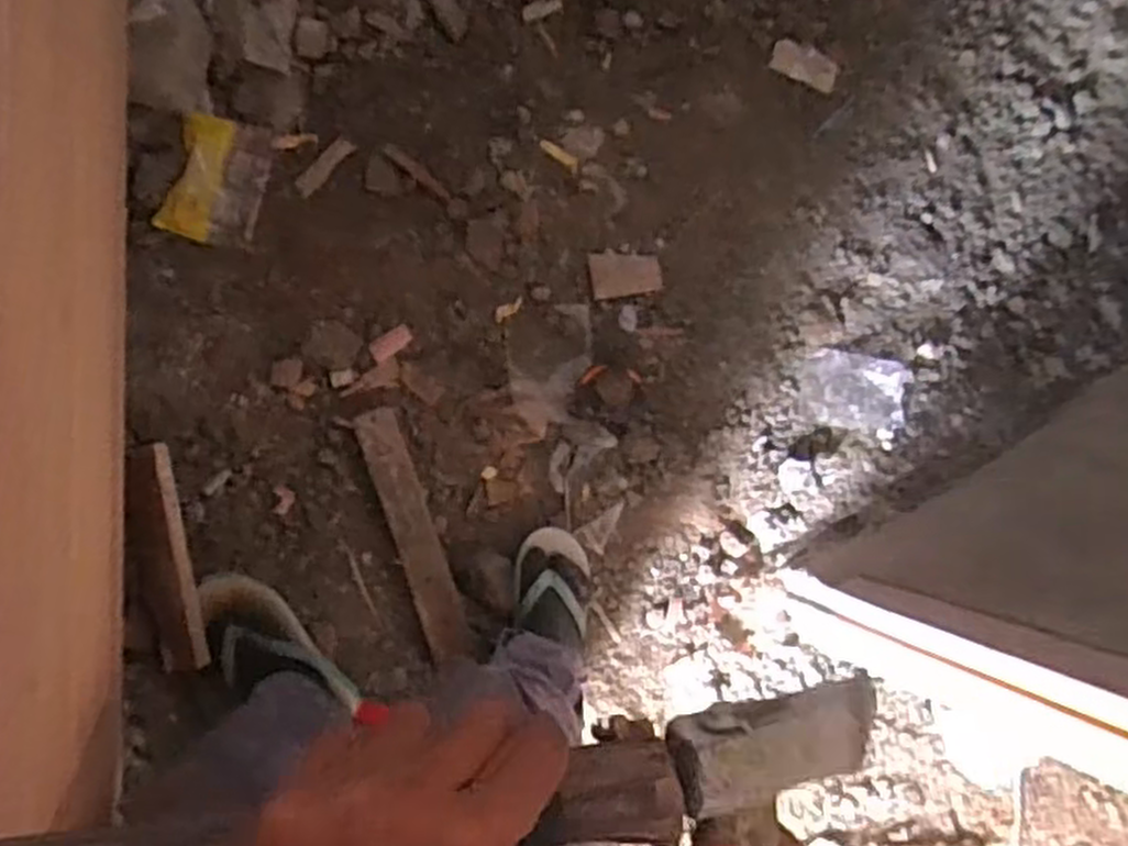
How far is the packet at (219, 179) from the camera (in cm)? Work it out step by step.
Edge pixels: (232, 120), (198, 242)
Real size ≈ 16.1 cm
Size in the image = sqrt((232 - 198)^2 + (242 - 120)^2) = 127 px
Focal length ≈ 880 px
Depth = focal length * real size / size in the image = 880 * 16.1 / 127 = 111.6 cm
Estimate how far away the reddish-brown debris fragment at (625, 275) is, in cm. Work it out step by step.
Edge pixels: (589, 275), (662, 275)
Real size ≈ 10.4 cm
Size in the image = 662 - 589 = 73 px
Depth = focal length * real size / size in the image = 880 * 10.4 / 73 = 125.4 cm
